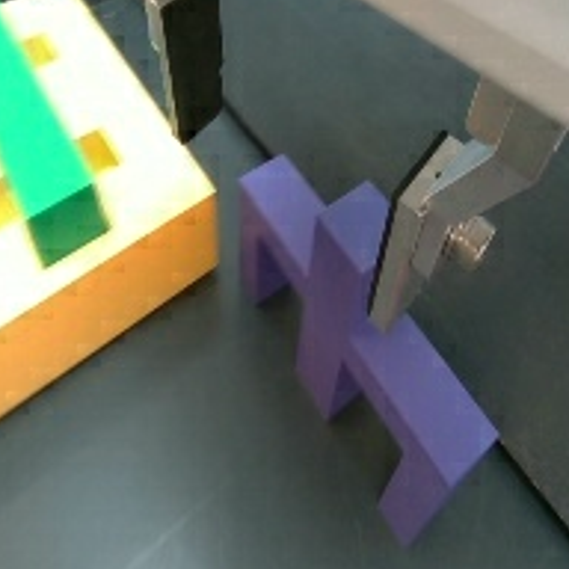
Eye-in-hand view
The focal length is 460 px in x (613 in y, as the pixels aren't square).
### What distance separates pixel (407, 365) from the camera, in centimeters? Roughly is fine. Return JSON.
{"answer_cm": 21}

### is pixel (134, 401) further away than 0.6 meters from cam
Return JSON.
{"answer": false}

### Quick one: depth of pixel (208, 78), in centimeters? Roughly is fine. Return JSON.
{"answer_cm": 16}

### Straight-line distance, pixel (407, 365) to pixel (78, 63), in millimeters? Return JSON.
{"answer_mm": 269}

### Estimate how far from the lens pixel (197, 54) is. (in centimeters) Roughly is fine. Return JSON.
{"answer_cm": 16}

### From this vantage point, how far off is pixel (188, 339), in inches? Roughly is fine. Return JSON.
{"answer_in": 11}

